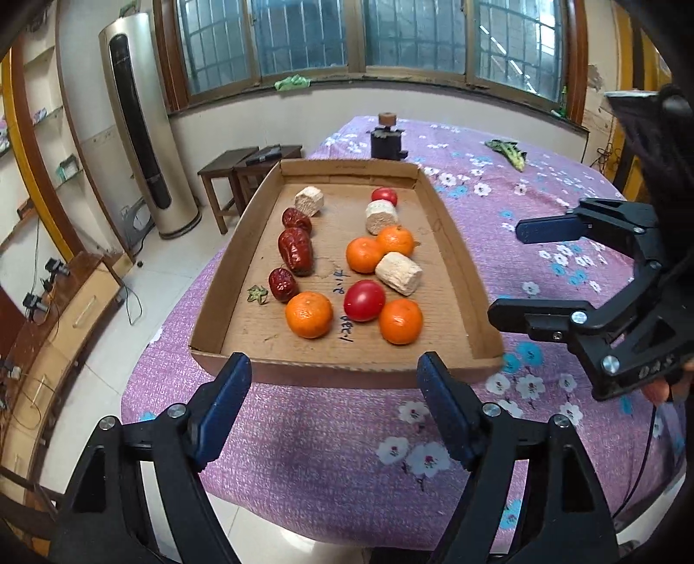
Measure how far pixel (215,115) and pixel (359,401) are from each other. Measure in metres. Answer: 1.901 m
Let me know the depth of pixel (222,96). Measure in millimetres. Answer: 1301 mm
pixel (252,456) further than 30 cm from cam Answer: no
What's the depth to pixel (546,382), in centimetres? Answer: 15.3 cm
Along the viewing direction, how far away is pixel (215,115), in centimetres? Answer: 139.7 cm
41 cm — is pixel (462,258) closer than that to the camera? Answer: yes
